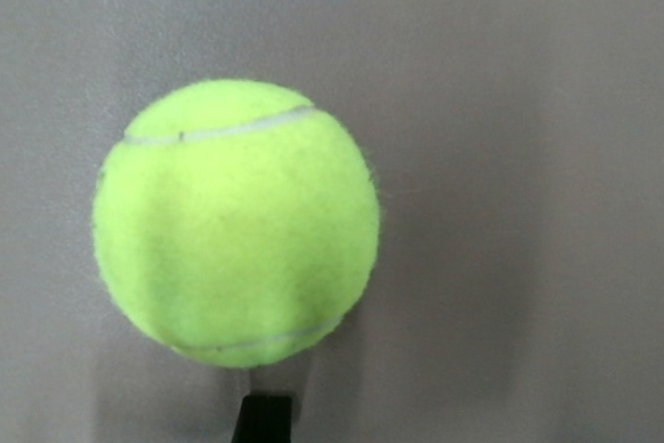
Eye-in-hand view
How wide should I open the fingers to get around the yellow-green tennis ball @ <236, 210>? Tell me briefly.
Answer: Approximately 6.3cm.
